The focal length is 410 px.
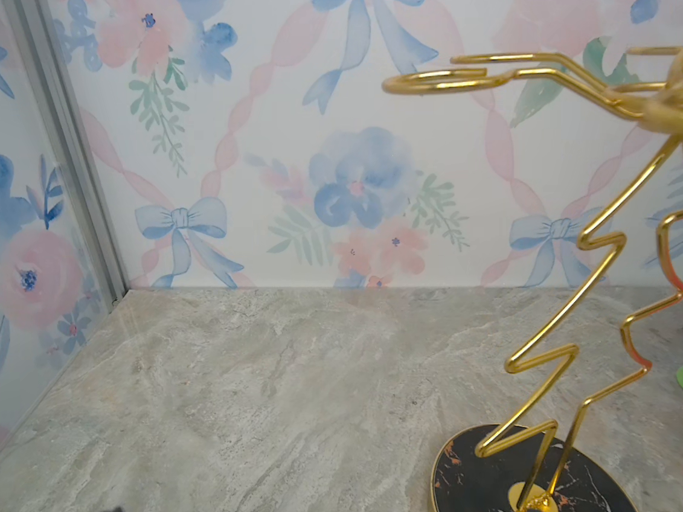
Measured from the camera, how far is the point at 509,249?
640 millimetres

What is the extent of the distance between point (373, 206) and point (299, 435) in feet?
1.104

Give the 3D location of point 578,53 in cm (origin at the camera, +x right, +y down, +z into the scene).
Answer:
(28.8, -22.8, 54.2)

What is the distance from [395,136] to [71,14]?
0.429 meters

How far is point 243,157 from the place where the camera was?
1.920 ft

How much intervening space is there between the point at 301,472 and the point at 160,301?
1.185 feet

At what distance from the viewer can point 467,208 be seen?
61.6 centimetres

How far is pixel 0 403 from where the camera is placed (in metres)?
0.430

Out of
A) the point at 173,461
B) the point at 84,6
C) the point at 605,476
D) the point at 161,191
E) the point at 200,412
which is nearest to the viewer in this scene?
the point at 605,476

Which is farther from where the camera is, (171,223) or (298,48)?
(171,223)

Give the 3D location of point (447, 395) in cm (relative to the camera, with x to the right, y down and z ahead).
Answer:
(11.3, 14.3, 43.5)

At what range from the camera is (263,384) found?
444mm

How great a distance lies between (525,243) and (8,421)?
72.2 cm

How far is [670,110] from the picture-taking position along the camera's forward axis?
6.86 inches

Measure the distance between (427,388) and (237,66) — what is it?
17.31 inches

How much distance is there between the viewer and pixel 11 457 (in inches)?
14.03

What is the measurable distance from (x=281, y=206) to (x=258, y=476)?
0.367 m

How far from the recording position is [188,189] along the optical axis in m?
0.601

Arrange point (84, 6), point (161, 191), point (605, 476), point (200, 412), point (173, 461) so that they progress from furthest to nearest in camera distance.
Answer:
1. point (161, 191)
2. point (84, 6)
3. point (200, 412)
4. point (173, 461)
5. point (605, 476)

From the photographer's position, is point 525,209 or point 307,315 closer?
point 307,315

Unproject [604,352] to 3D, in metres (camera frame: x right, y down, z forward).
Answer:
(0.316, 0.111, 0.499)

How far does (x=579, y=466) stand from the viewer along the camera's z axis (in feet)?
1.109

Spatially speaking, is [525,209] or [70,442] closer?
[70,442]
